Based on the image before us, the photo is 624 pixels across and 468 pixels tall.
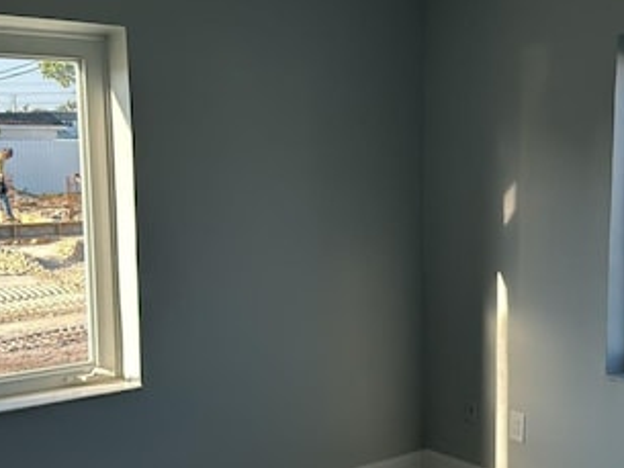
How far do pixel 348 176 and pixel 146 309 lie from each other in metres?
1.00

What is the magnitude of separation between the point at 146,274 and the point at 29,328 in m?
0.42

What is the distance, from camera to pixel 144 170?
10.5 ft

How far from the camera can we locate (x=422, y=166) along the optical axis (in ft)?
13.0

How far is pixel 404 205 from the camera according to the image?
393cm

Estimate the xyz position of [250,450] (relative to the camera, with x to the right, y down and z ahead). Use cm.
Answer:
(-23, 83, 355)

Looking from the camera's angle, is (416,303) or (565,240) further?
(416,303)

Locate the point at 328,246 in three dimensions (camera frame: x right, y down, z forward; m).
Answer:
(0.07, 0.05, 3.72)

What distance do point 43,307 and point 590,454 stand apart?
6.61ft

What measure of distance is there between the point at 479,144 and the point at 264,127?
87 cm

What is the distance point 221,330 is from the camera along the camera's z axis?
3453 millimetres

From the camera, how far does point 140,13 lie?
3.18 meters

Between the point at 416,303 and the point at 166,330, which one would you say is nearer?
the point at 166,330

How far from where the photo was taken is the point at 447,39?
150 inches

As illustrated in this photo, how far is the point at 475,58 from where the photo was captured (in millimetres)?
3690

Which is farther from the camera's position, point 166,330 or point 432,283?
point 432,283

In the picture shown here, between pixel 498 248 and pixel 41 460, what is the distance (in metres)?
1.85

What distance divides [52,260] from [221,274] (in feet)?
1.93

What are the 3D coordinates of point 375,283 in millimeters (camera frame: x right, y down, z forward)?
(266, 205, 3867)

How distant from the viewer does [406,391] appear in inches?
157

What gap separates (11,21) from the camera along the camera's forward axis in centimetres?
299
